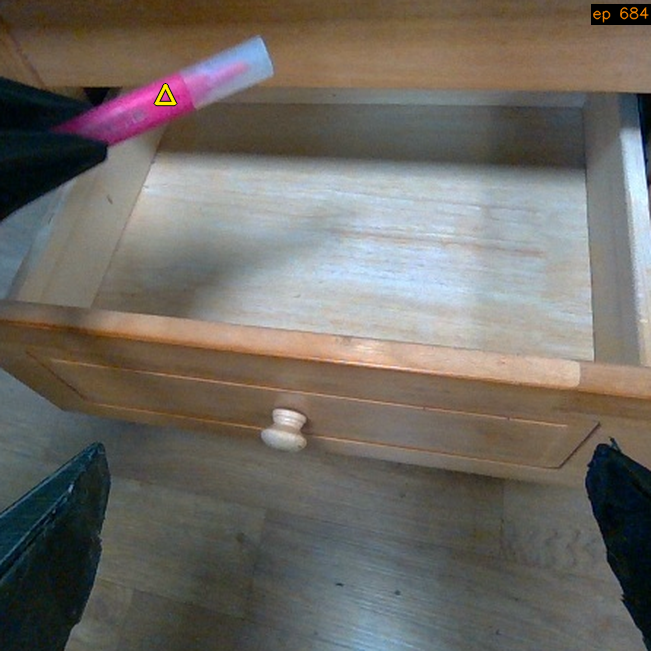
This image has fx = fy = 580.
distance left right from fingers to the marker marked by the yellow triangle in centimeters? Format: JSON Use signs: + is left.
{"left_cm": 5.7}
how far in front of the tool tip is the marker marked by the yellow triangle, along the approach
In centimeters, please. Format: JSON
{"answer_cm": 16.8}
